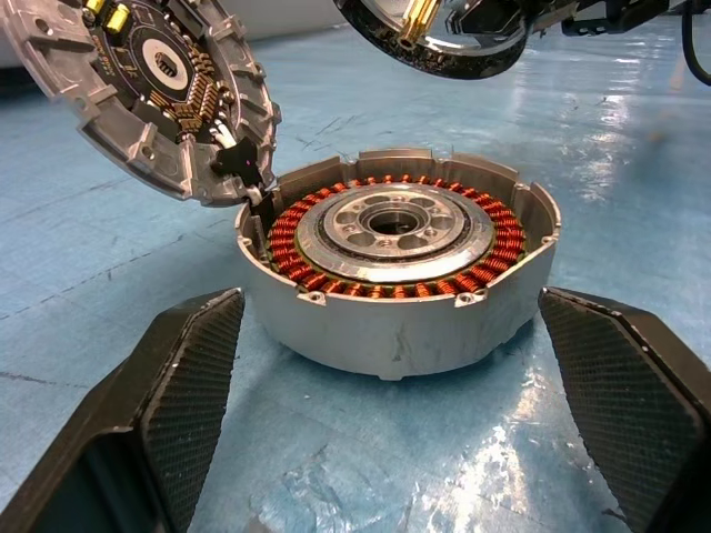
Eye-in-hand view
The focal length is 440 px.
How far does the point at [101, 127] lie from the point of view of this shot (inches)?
Roughly 3.9in.
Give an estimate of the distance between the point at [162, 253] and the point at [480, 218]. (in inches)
Roughly 5.2in.
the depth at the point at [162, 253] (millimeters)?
Roughly 186mm.
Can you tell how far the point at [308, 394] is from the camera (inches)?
Roughly 4.8in.
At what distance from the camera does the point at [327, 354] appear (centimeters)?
Roughly 11.3cm.
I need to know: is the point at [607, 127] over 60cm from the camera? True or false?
False.
